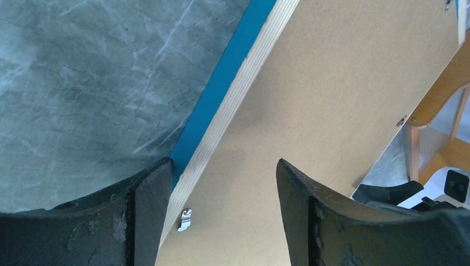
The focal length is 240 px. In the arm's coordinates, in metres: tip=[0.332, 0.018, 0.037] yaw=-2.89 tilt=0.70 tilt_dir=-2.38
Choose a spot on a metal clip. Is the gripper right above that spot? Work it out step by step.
Metal clip: pixel (187, 213)
Going straight down, the gripper lands at: (210, 148)
Offset right in the picture ≈ -0.021 m
Offset up in the picture ≈ -0.054 m
Picture right, in the arm's axes = (cos(yaw), sin(yaw)) = (cos(-2.89), sin(-2.89)) = (-0.969, -0.249)
Picture up, in the arm's axes = (-sin(yaw), cos(yaw)) = (0.249, -0.969)
Move = offset right * picture right + offset up * picture up = -0.021 * (-0.969, -0.249) + (-0.054) * (0.249, -0.969) = (0.007, 0.058) m
Goal = tip + move = (0.332, 0.018) + (0.007, 0.058) = (0.339, 0.076) m
Length of the move = sqrt(0.007^2 + 0.058^2) = 0.058 m
Lined up (within 0.02 m)? 0.058 >= 0.02, so no
